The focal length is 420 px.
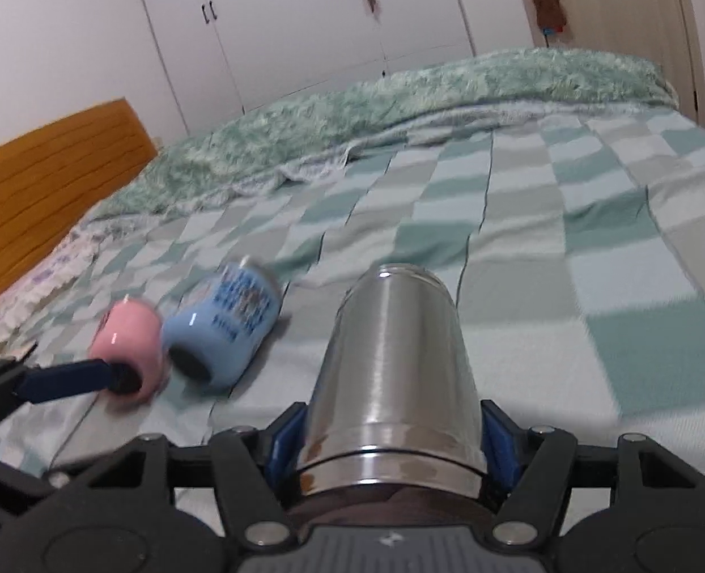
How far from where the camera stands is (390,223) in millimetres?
524

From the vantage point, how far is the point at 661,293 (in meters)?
0.253

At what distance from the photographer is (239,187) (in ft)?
3.318

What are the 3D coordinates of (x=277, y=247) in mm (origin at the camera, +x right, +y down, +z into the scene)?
(-107, -56, 594)

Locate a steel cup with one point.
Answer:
(392, 371)

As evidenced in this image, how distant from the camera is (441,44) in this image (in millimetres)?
1779

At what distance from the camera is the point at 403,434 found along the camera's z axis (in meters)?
0.092

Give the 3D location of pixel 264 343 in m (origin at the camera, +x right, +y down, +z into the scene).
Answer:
(-0.082, 0.053, 0.387)

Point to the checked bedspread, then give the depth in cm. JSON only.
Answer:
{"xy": [619, 252], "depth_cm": 31.9}

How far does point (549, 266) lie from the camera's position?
0.343 metres

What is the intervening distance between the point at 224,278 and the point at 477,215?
29.8 centimetres

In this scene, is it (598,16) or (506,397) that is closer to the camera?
(506,397)

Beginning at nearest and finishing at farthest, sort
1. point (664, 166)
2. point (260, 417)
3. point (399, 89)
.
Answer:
point (260, 417) < point (664, 166) < point (399, 89)

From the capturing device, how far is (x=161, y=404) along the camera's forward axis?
0.357 metres

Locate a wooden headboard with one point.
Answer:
(24,196)

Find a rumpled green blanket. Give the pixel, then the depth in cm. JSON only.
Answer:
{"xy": [392, 109], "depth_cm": 92.1}

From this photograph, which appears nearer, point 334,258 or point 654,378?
point 654,378

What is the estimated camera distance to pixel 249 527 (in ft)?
0.191

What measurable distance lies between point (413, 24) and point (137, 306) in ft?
6.344

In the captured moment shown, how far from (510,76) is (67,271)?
1260 mm

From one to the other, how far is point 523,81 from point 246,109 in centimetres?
181.0
